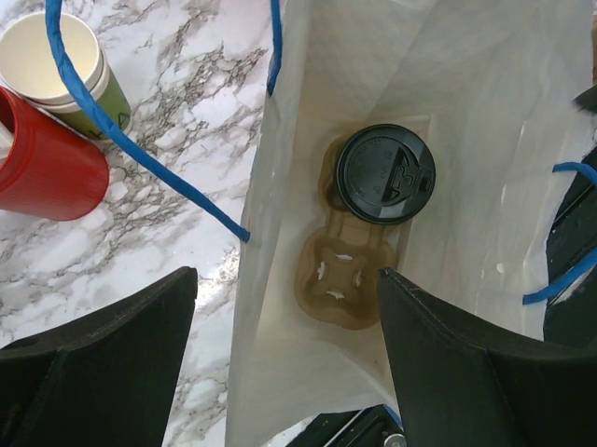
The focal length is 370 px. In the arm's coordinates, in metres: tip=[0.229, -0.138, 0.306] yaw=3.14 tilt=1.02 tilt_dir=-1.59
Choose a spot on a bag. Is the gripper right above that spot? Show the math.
Bag: pixel (481, 76)
Going straight down, the gripper lands at: (289, 279)
Gap right in the image ≈ 0.148 m
Gap up in the image ≈ 0.150 m
Image right, in the arm's axes = (cos(yaw), sin(yaw)) = (cos(3.14), sin(3.14)) = (-1.000, 0.002)
Image up, in the arm's axes = (-sin(yaw), cos(yaw)) = (-0.002, -1.000)
Move = gap right × image right + gap up × image up = 0.148 × (-1.000, 0.002) + 0.150 × (-0.002, -1.000) = (-0.148, -0.150) m
Goal = tip + move = (0.229, -0.138) + (-0.148, -0.150) = (0.081, -0.288) m
Distance to move = √((-0.148)² + (-0.150)²) = 0.211 m
Lined up (within 0.02 m)? 0.211 ≥ 0.02, so no
